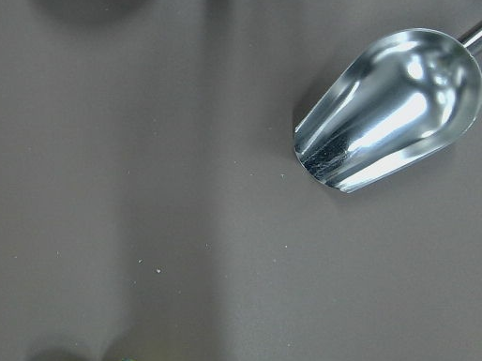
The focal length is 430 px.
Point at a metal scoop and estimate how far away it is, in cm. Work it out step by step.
Location: (408, 97)
Edges: (368, 48), (423, 158)
Size in pixels = √((423 − 368)² + (158 − 48)²) = 123 px
Actual size ≈ 9.9 cm
Distance = focal length × actual size / size in pixels = 430 × 9.9 / 123 = 34.6 cm
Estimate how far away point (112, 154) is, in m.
0.41
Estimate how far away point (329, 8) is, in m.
0.38
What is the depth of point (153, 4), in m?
0.41
